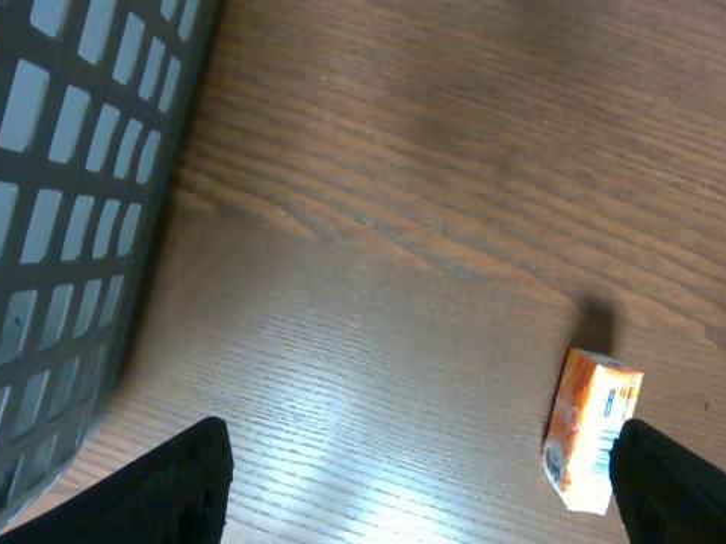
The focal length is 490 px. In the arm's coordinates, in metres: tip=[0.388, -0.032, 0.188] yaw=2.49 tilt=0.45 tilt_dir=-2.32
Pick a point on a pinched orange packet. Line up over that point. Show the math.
Pinched orange packet: pixel (598, 393)
Going straight down, the gripper lands at: (400, 327)
Offset right in the image ≈ 0.098 m
Offset up in the image ≈ -0.026 m
Image right, in the arm's axes = (cos(yaw), sin(yaw)) = (cos(2.49), sin(2.49)) = (-0.795, 0.606)
Image up, in the arm's axes = (-sin(yaw), cos(yaw)) = (-0.606, -0.795)
Move = offset right × image right + offset up × image up = 0.098 × (-0.795, 0.606) + (-0.026) × (-0.606, -0.795) = (-0.062, 0.080) m
Target = tip + move = (0.388, -0.032) + (-0.062, 0.080) = (0.326, 0.048) m
Distance to move = √((-0.062)² + 0.080²) = 0.101 m
Lined up to begin with (within 0.02 m)? 0.101 ≥ 0.02, so no
